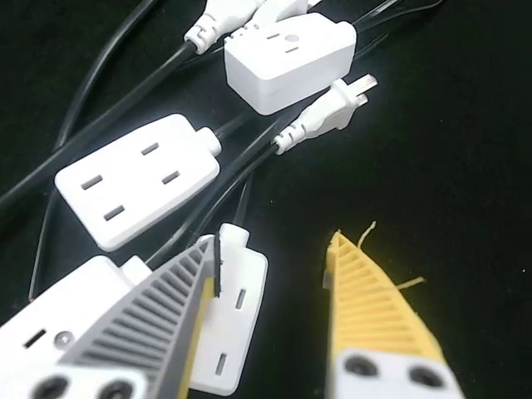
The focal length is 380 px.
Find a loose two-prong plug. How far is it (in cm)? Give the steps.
Position in the image: (329, 115)
Edges: (295, 145), (370, 76)
Size in the image = √((370 − 295)² + (145 − 76)²) = 102 px
Actual size ≈ 4.3 cm
Depth = focal length × actual size / size in the image = 380 × 4.3 / 102 = 16.0 cm
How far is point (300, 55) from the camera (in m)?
0.143
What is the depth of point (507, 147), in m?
0.212
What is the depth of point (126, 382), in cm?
7.0
